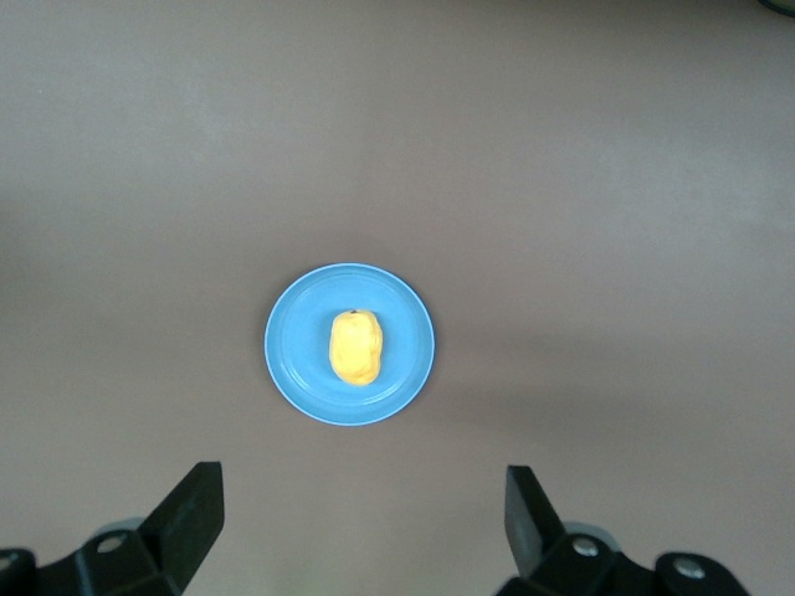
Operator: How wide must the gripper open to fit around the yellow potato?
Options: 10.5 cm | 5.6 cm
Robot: 5.6 cm
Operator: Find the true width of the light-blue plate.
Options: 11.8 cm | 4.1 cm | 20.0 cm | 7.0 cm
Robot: 20.0 cm
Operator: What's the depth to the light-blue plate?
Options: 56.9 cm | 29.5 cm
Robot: 56.9 cm
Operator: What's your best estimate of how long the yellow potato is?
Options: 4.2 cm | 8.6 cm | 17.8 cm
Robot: 8.6 cm
